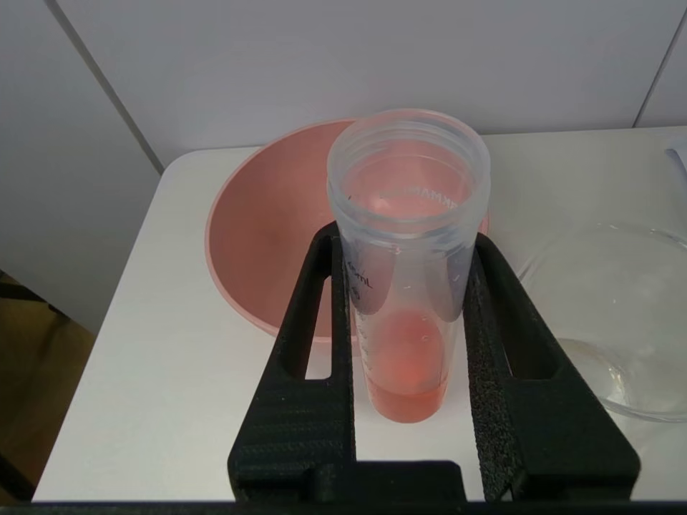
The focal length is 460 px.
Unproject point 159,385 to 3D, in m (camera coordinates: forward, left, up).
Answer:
(0.294, 0.115, -0.080)

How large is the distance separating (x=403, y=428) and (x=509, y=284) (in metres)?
0.18

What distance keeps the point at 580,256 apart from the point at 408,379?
11.1 centimetres

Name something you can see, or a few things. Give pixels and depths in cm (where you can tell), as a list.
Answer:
- pink bowl (261, 237): 29.4 cm
- beaker (639, 322)

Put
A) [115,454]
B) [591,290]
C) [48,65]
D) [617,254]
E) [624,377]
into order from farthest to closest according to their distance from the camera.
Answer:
[48,65] > [115,454] > [624,377] > [591,290] > [617,254]

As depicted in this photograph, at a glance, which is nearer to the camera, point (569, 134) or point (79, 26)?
point (79, 26)

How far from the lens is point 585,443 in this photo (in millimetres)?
65

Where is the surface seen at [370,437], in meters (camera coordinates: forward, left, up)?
(0.260, -0.015, -0.101)

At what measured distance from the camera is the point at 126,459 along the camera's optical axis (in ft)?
0.90

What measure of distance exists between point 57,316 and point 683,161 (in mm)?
1406

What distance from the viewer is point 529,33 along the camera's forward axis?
29.6cm

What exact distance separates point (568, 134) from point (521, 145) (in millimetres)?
39

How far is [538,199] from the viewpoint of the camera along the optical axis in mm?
326

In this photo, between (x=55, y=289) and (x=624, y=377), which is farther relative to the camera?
(x=55, y=289)

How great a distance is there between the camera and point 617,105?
0.34 meters

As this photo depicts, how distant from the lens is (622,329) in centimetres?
23.8

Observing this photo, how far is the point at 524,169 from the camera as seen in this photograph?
342 mm

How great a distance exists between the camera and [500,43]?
0.995ft
